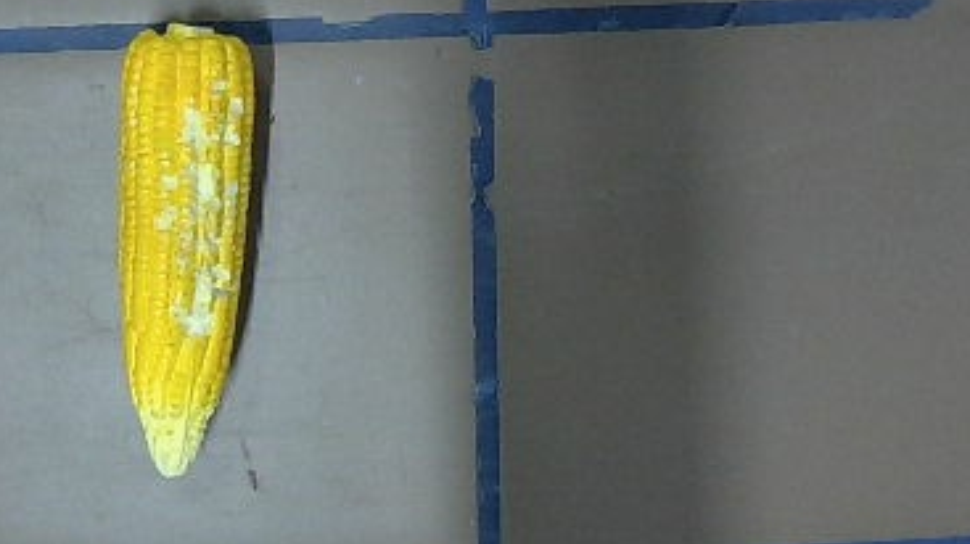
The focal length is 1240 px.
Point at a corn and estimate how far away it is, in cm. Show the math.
Location: (186, 136)
Endpoints: (178, 474), (189, 28)
Size in the image = √((189 − 178)² + (474 − 28)²) = 446 px
Real size ≈ 17.8 cm
Distance = focal length × real size / size in the image = 1240 × 17.8 / 446 = 49.5 cm
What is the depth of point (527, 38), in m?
0.50
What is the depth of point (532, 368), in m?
0.52
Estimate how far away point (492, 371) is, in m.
0.52
